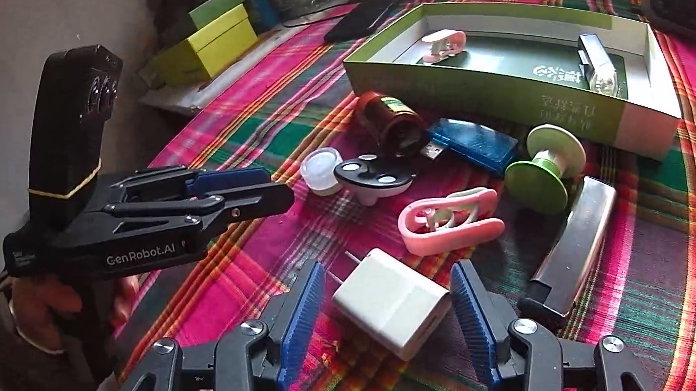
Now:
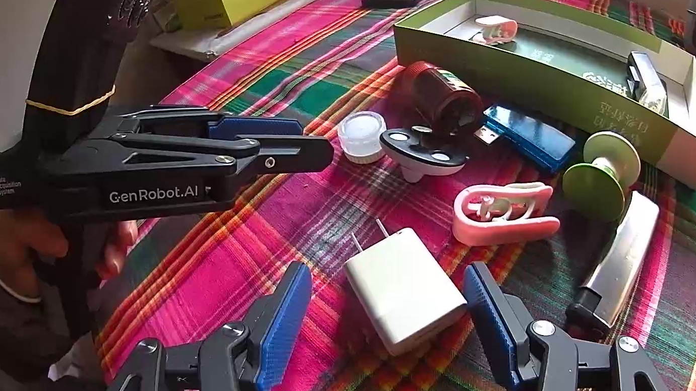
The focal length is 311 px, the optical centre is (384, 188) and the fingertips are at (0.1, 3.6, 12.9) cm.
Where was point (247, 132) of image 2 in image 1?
[215, 188]
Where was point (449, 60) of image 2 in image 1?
[399, 84]
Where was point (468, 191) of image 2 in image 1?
[411, 207]
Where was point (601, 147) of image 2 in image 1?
[541, 142]
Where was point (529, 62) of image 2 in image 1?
[472, 73]
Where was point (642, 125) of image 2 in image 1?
[588, 109]
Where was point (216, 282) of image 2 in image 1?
[214, 315]
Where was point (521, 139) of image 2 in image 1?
[464, 149]
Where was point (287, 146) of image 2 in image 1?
[249, 196]
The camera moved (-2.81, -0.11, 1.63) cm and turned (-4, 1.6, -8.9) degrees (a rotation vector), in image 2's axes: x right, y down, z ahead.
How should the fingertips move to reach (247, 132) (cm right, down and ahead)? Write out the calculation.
Same point in image 1: (215, 188)
Lens distortion: too large to triangulate
Depth by eye ≈ 16.8 cm
Right of the camera ≈ -8.1 cm
Down from the camera ≈ -3.3 cm
From the fingertips = (right, down, depth) - fingertips = (-8.1, -3.3, 16.8) - (0.1, 3.6, 12.9) = (-8.2, -6.9, 3.9) cm
Between the fingers? no
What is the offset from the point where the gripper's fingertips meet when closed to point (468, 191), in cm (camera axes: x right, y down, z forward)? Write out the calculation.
Same point in image 1: (411, 207)
Lens distortion: small
Corrected for the turn = (411, 207) rotated by (4, -1.6, 8.9) degrees = (401, 189)
Parallax in x = 401 - 468 = -67 px
Pixels from centre = 401 - 384 = 17 px
Depth = (focal length * move right - pixels from centre * move ahead) / parallax = (311 * (-2.81) - 17 * 1.63) / (-67) = (-873.91 - 27.71) / (-67) = -901.62 / (-67) = 13.5 cm
Right of the camera = (x - centre x) * depth / focal length = (468 - 384) * 13.5 / 311 = 3.6 cm
Down from the camera = (y - centre y) * depth / focal length = (191 - 188) * 13.5 / 311 = 0.1 cm
From the fingertips = (right, down, depth) - fingertips = (3.6, 0.1, 13.5) - (0.1, 3.6, 12.9) = (3.5, -3.5, 0.6) cm
Between the fingers? no
